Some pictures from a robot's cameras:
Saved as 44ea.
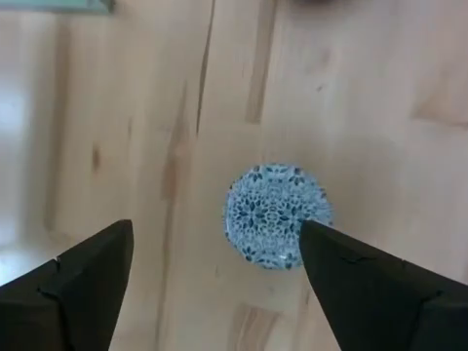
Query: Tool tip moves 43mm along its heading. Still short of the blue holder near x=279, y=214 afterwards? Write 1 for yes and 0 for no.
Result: 1
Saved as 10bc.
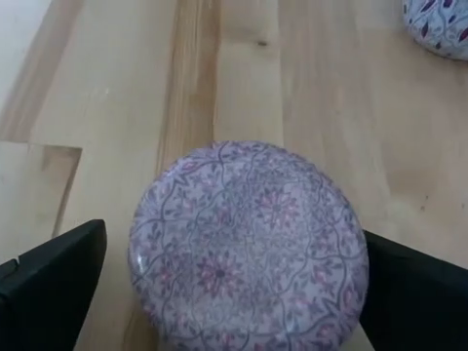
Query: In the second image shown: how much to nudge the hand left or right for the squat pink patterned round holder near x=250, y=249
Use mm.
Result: 5mm to the right
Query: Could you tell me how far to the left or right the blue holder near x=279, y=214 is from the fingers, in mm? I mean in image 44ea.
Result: 51mm to the right
